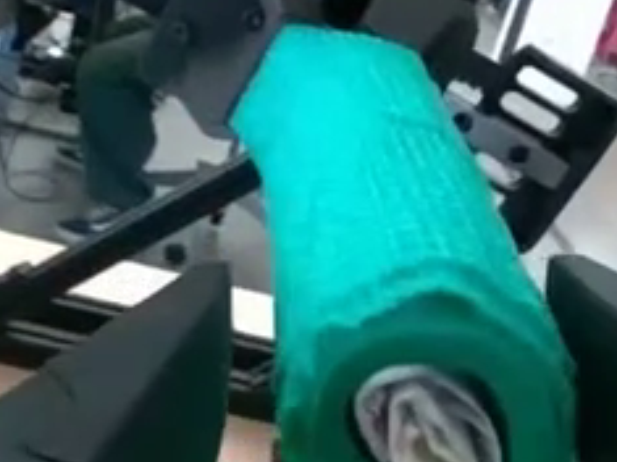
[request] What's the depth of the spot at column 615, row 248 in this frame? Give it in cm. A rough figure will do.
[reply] 349 cm.
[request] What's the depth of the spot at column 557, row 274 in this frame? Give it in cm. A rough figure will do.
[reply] 10 cm.
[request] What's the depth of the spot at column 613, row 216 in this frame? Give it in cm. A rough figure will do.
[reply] 384 cm.
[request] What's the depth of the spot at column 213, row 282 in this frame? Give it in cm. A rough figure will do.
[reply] 10 cm.
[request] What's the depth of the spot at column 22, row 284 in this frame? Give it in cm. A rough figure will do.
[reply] 56 cm.
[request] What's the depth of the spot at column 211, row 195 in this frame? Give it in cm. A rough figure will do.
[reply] 52 cm.
